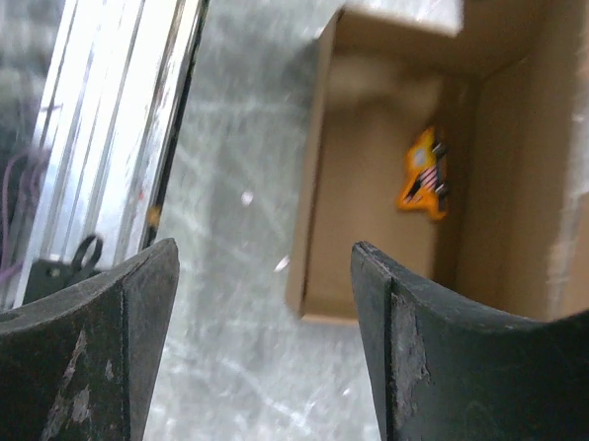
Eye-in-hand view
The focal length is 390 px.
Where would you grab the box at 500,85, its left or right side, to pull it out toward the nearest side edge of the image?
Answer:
Right
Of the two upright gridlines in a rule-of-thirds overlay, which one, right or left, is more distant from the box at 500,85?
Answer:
Left
